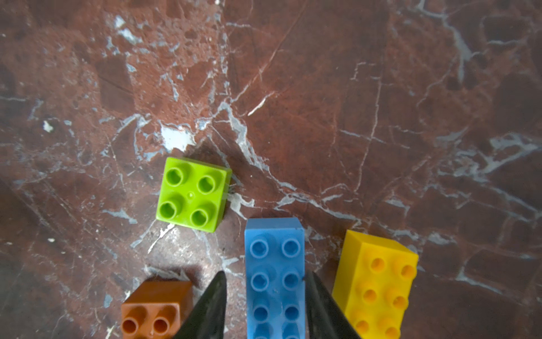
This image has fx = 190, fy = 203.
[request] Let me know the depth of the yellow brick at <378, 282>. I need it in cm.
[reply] The yellow brick at <378, 282> sits about 10.2 centimeters away.
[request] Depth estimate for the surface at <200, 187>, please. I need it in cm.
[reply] Close to 9.4 centimeters.
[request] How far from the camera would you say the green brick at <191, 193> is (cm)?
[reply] About 9.8 centimeters.
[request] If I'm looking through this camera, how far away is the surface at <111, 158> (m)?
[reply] Estimated at 0.117 meters.
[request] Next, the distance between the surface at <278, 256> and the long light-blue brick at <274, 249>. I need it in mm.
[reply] Best guess: 4 millimeters.
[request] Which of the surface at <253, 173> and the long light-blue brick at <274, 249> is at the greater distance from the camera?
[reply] That's the surface at <253, 173>.
